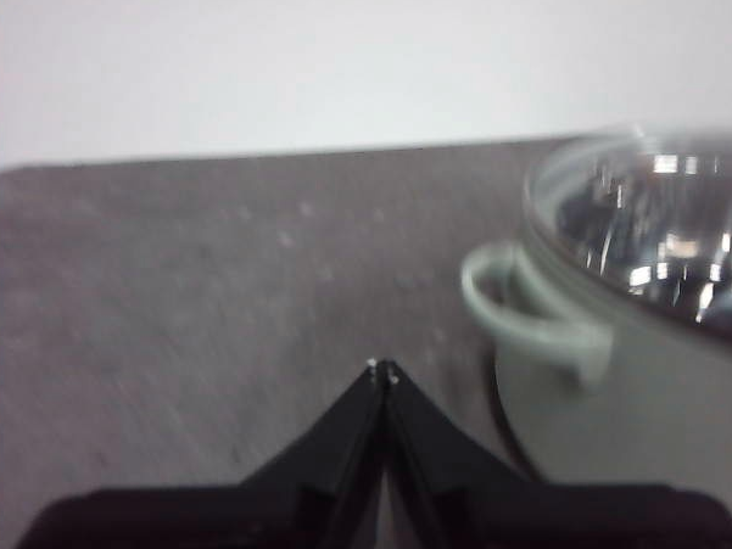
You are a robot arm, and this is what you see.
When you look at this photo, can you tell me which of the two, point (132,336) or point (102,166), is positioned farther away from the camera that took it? Point (102,166).
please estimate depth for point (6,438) 33.6 centimeters.
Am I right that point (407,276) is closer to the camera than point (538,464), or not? No.
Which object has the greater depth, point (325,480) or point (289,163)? Point (289,163).
